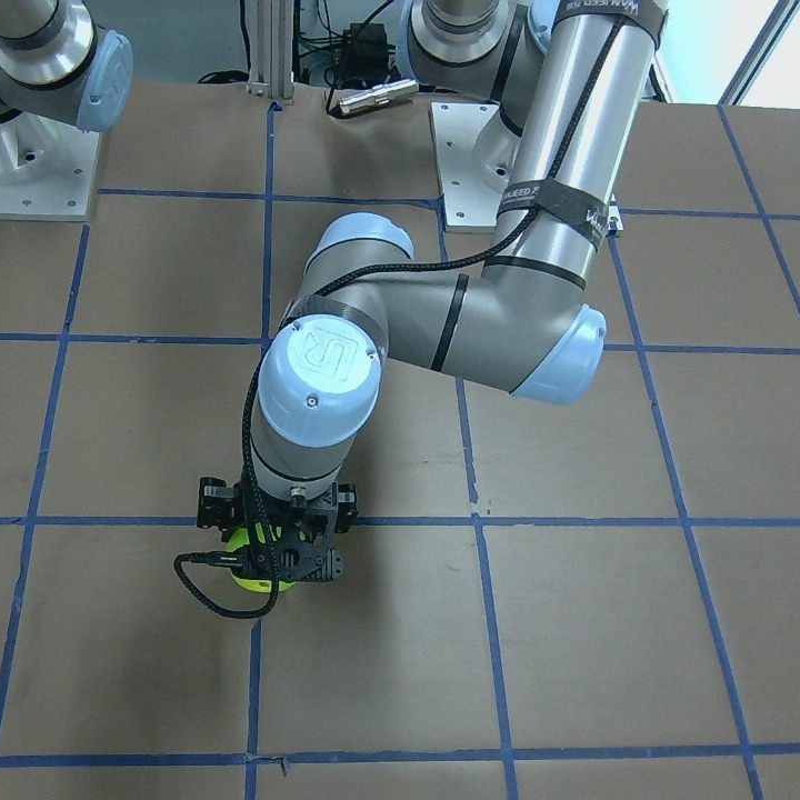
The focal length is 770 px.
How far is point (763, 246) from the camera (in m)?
1.09
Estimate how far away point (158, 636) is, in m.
0.79
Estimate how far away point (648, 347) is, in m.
0.99
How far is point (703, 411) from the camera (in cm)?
94.6
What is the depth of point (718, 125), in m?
1.22
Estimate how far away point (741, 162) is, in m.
1.17
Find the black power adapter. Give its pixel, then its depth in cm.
(362, 49), 223.8 cm
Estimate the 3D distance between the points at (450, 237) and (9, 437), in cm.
62.8
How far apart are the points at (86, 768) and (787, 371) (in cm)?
93.5
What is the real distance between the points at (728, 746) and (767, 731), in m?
0.04
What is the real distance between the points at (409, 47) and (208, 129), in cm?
33.7
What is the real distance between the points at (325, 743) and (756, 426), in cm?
63.8
